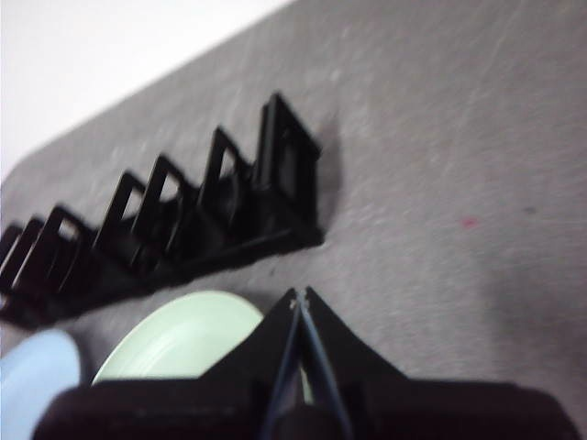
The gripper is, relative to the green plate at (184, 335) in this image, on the right.
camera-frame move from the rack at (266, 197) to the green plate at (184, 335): 73mm to the left, 114mm down and 54mm forward
